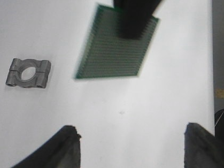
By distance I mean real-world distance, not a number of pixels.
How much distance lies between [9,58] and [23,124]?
0.103m

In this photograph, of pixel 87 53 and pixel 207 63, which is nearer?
pixel 87 53

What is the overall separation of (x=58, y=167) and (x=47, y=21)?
1.125ft

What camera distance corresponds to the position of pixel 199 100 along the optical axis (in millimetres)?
318

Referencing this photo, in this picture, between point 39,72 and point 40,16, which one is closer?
point 39,72

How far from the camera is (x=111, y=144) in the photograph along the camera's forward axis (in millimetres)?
313

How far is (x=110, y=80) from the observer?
34.7 centimetres

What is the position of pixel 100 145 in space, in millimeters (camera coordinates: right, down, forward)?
(-13, 73, 314)

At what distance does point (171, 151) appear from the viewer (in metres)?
0.299

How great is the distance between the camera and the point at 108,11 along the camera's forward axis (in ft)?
0.387

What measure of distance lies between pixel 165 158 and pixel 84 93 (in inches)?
5.10

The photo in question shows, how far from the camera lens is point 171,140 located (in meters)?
0.304

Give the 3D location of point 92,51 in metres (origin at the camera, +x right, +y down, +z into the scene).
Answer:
(-0.009, -0.015, 0.125)

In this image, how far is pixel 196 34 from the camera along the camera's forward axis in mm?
355

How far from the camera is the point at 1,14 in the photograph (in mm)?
420

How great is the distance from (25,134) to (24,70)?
0.089 m

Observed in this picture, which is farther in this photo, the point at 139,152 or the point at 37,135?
the point at 37,135
